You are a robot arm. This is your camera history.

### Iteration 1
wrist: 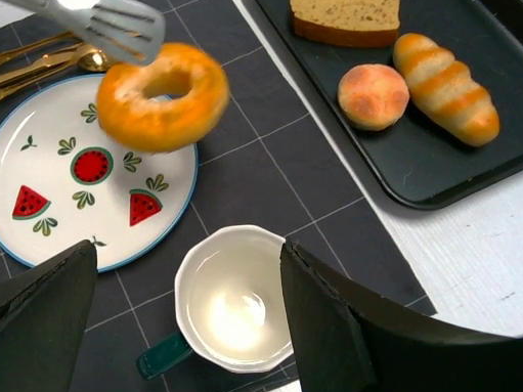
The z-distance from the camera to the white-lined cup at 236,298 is 32.8 cm.

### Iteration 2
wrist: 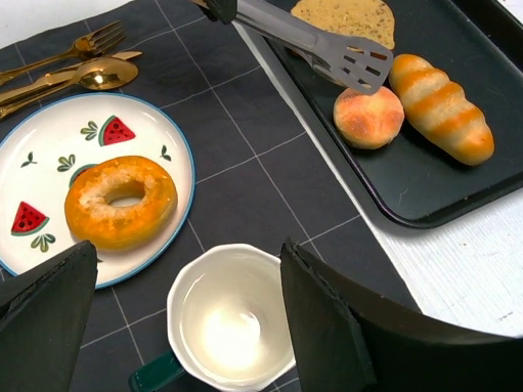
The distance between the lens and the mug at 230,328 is 32.4 cm.
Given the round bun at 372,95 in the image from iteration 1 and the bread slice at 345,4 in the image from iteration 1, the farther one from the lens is the bread slice.
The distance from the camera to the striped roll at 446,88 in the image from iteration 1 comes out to 35.3 cm.
